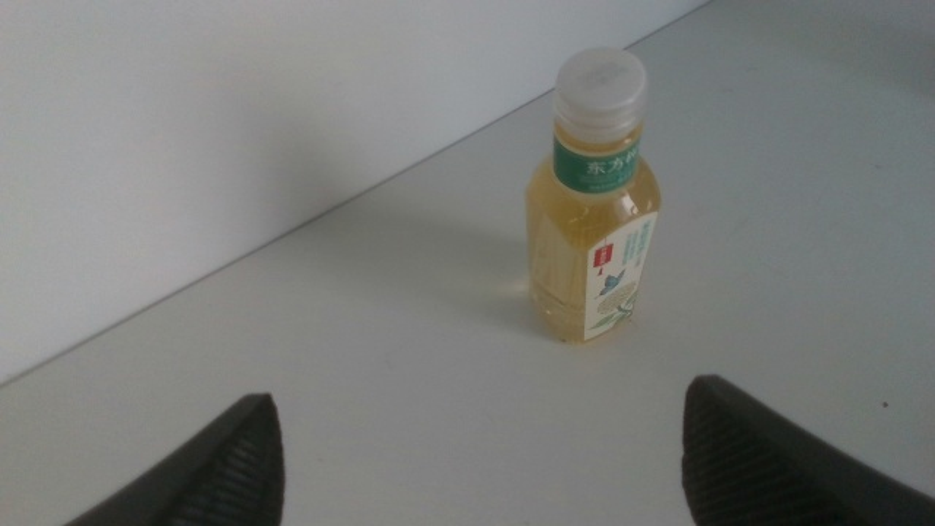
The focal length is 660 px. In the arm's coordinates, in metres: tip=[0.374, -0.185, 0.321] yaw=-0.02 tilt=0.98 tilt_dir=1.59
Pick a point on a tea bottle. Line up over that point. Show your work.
Tea bottle: pixel (595, 200)
Where the gripper would land: below the picture
Gap right in the picture ~ 0.052 m
Gap up in the picture ~ 0.168 m
Picture right, in the arm's axes = (cos(yaw), sin(yaw)) = (cos(-0.02), sin(-0.02)) = (1.000, -0.020)
Picture up, in the arm's axes = (-sin(yaw), cos(yaw)) = (0.020, 1.000)
Move = gap right * picture right + gap up * picture up = 0.052 * (1.000, -0.020) + 0.168 * (0.020, 1.000) = (0.055, 0.167) m
Goal = tip + move = (0.374, -0.185) + (0.055, 0.167) = (0.429, -0.018) m
Distance to move = sqrt(0.055**2 + 0.167**2) = 0.176 m
Lined up before moving (within 0.02 m)? 0.176 >= 0.02, so no
